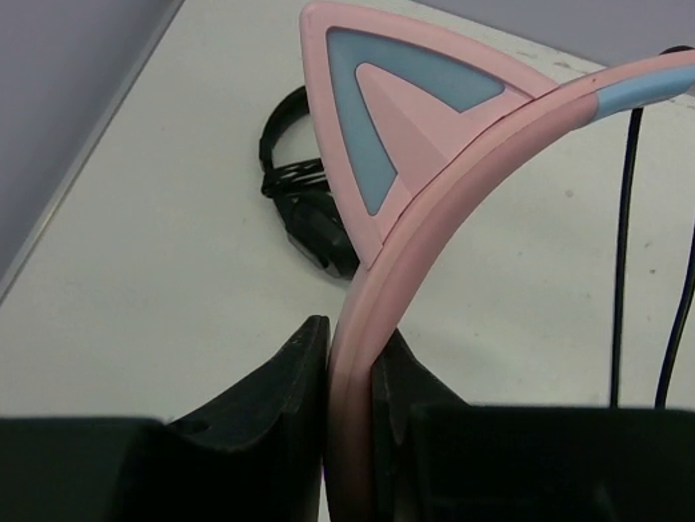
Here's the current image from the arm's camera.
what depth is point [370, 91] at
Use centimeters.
10.6 centimeters
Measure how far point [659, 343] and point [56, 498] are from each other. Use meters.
0.538 meters
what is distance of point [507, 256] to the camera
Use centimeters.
49.9 centimeters
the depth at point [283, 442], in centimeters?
7.2 centimeters
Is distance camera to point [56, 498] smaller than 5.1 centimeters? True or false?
true
